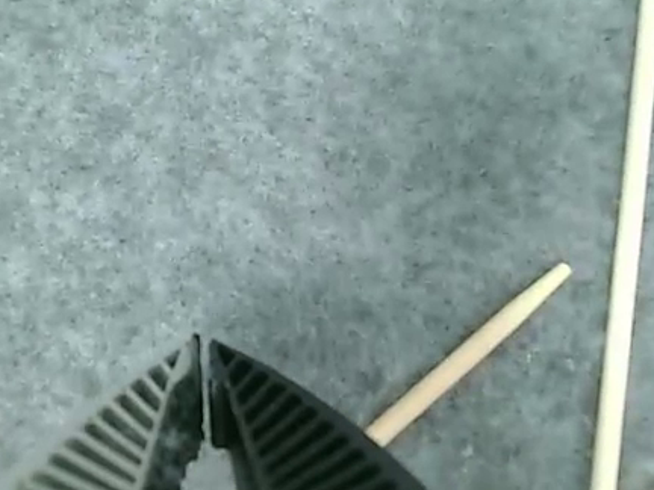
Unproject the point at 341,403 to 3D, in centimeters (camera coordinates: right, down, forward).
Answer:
(0.3, 3.7, 16.1)

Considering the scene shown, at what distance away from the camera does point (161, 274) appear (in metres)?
0.155

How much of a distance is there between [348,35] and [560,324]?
9.0 cm

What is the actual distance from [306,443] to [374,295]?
0.072 metres

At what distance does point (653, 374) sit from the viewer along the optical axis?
180 mm

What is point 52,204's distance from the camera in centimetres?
15.3

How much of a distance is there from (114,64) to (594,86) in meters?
0.123

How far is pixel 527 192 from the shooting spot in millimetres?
179

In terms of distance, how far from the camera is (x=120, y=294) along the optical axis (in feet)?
0.502

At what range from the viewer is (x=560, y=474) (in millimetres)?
171

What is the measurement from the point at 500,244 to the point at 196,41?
9.0cm

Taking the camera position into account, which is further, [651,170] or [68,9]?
[651,170]

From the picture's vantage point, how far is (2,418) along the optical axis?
0.144m

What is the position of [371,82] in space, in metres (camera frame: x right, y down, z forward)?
(0.011, -0.040, 0.173)

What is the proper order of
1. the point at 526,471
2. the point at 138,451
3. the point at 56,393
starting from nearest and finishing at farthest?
the point at 138,451, the point at 56,393, the point at 526,471

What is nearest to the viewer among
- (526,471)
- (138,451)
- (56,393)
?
(138,451)

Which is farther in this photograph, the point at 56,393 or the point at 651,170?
the point at 651,170

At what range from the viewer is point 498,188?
0.177 m

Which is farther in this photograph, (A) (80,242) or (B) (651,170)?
(B) (651,170)

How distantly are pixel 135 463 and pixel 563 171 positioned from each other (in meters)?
0.135

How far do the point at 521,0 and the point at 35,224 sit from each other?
0.135 m

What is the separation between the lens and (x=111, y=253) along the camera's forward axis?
6.06 inches

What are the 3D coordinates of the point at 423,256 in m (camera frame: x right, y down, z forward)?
(0.024, 0.003, 0.171)
